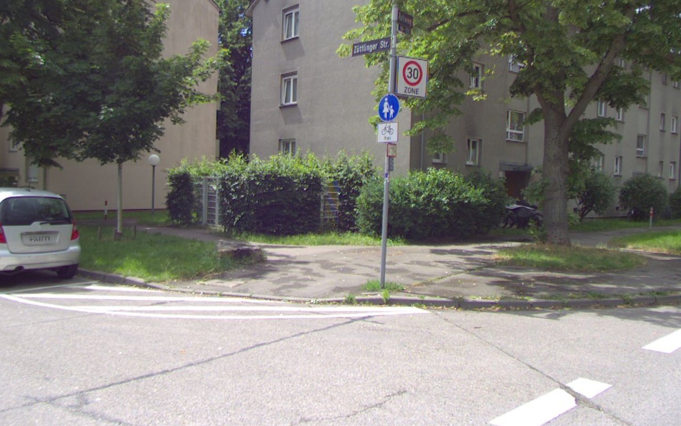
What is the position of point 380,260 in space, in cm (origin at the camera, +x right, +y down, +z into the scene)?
(78, 92, 1120)

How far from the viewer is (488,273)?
9.84 m

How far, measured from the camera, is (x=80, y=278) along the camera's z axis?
911 cm

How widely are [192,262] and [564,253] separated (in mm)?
7881

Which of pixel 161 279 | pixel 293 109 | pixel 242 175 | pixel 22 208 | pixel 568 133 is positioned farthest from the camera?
pixel 293 109

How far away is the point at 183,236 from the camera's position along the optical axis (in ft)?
45.3

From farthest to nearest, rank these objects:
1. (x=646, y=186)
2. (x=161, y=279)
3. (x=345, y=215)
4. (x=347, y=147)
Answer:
(x=646, y=186)
(x=347, y=147)
(x=345, y=215)
(x=161, y=279)

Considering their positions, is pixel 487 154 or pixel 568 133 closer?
pixel 568 133

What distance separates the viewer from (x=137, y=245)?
11.3 m

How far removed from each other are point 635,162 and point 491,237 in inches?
746

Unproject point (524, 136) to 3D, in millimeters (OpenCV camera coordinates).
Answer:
(7674, -3139, 24011)

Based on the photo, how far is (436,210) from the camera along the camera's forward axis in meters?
15.7

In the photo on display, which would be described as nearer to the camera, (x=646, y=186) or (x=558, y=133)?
(x=558, y=133)

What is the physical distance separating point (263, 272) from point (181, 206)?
9.40m

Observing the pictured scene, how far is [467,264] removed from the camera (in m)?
11.0

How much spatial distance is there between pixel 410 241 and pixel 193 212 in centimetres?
819

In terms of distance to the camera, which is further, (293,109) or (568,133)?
(293,109)

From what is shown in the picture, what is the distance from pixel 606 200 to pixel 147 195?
858 inches

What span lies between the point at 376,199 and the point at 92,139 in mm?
7899

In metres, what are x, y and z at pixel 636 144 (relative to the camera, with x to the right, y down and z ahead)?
(15.87, -3.62, 31.62)

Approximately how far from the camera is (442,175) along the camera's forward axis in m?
16.5

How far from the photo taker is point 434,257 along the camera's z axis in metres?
12.0

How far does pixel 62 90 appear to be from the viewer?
12.0m
